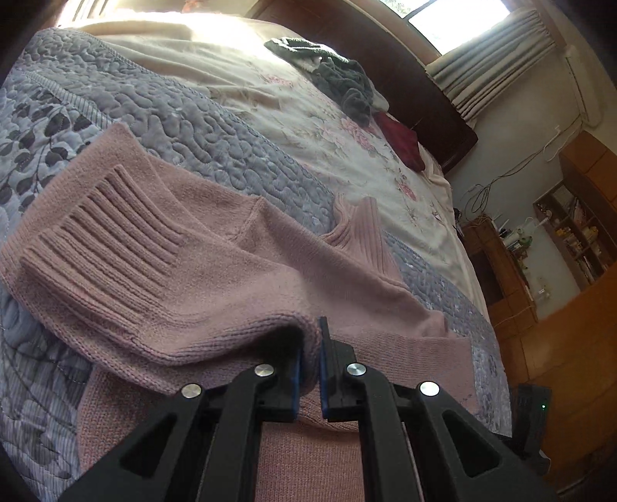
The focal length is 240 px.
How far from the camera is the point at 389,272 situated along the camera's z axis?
1.054 feet

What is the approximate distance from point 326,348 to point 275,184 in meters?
0.233

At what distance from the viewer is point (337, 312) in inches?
9.29

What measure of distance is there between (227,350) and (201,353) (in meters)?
0.013

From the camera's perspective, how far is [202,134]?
0.221 metres

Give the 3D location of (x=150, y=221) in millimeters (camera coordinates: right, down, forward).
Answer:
(-94, -25, 118)

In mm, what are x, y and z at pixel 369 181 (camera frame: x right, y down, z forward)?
(143, -191, 518)

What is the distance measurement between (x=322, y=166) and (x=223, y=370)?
36.6 centimetres

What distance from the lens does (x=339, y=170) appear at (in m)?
0.434

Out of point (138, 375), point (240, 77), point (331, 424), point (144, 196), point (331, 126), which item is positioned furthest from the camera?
point (331, 126)

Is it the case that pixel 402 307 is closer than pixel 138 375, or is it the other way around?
pixel 138 375

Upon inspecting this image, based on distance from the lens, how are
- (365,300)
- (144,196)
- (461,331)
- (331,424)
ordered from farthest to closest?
(461,331) → (365,300) → (331,424) → (144,196)

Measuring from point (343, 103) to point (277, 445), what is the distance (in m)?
0.927

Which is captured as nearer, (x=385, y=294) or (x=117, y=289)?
(x=117, y=289)

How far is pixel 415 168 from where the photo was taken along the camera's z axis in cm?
102.3

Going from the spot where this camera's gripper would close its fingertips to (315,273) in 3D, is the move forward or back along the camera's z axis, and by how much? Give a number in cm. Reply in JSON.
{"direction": "forward", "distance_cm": 11.1}

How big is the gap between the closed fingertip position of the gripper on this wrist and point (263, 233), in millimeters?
117

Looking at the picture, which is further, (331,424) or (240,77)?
(240,77)

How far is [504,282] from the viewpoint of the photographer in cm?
140.4

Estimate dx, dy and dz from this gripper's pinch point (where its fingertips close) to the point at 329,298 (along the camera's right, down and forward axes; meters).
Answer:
(0.022, 0.001, 0.110)

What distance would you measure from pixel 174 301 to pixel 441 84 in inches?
72.08

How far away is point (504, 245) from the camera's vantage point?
5.001ft

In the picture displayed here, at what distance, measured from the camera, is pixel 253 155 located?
267 millimetres

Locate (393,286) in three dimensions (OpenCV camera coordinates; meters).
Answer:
(0.111, 0.030, 0.295)

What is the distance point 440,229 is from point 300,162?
0.617 meters

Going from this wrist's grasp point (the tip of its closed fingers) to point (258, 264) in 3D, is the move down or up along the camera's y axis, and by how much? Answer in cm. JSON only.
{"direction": "up", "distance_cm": 3.4}

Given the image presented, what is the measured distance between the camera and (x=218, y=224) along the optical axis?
0.613ft
